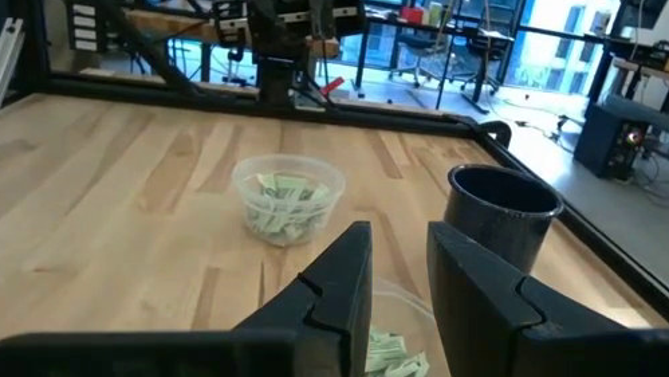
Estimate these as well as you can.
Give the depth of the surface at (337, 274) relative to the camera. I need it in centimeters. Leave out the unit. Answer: 8
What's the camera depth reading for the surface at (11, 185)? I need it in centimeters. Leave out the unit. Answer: 44
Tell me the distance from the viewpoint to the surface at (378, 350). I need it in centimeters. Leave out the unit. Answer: 28
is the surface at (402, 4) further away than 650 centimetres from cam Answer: No.
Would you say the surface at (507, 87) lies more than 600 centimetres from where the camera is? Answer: No.
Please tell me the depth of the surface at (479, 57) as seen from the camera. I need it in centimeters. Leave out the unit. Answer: 438
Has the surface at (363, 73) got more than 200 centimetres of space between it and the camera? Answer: Yes.
